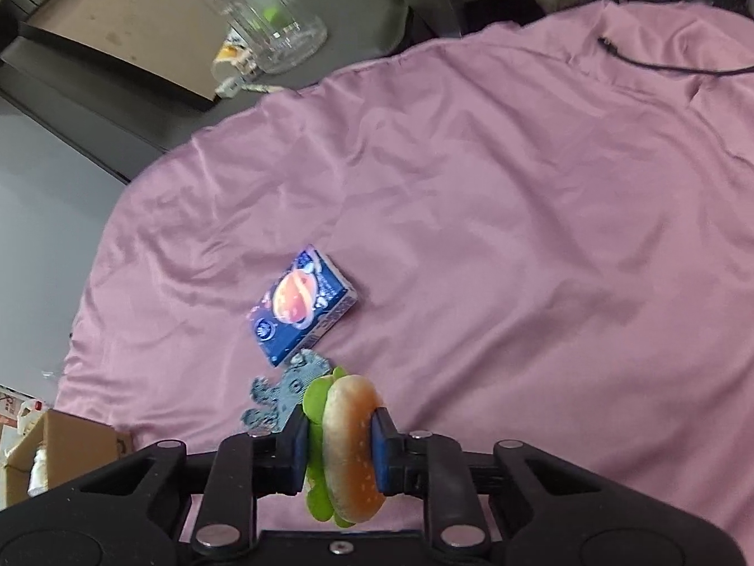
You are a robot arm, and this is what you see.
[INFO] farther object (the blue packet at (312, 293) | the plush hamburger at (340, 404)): The blue packet.
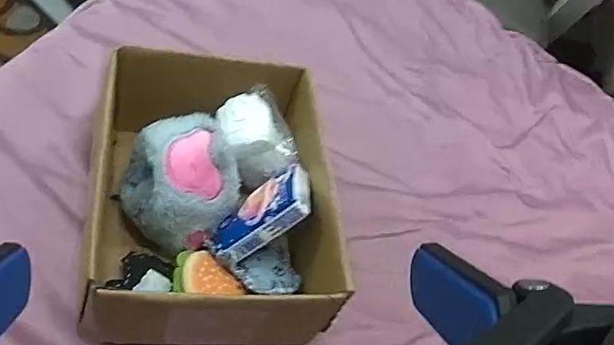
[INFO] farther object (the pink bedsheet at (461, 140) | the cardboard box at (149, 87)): The pink bedsheet.
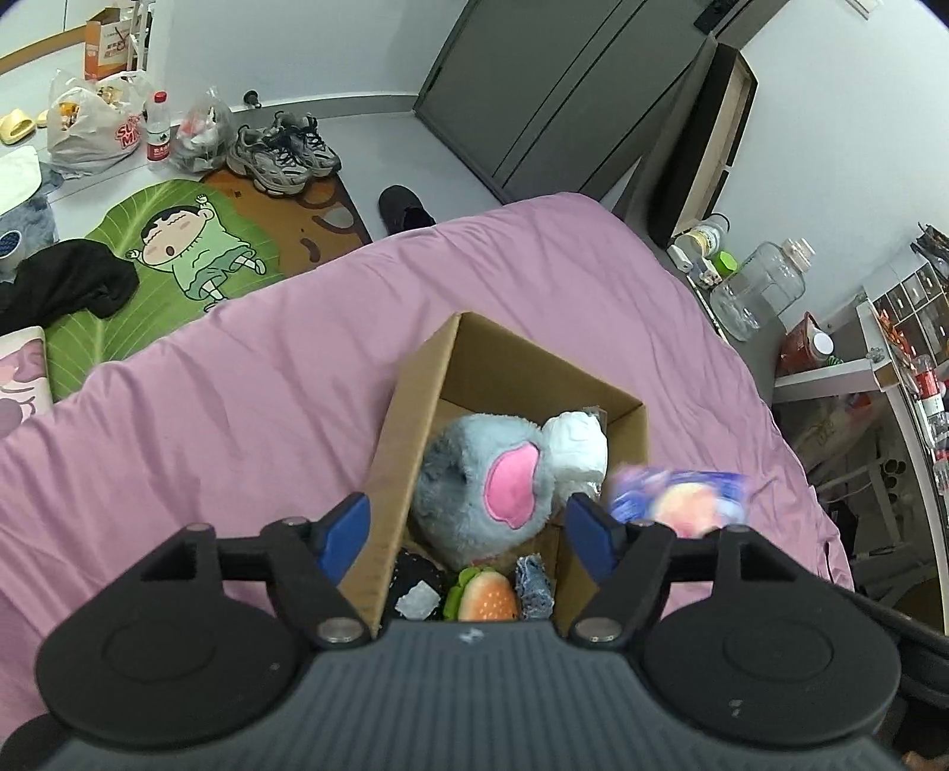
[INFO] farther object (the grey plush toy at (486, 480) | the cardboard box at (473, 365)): The cardboard box.
